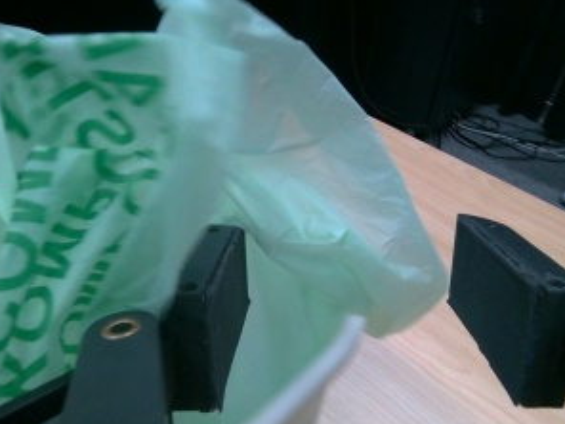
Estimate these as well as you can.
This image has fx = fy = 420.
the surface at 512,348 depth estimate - 2.9 inches.
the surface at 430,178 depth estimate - 17.8 inches.
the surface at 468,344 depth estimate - 11.5 inches.
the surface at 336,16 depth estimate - 55.9 inches.
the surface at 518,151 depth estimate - 68.2 inches.
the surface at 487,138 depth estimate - 70.8 inches.
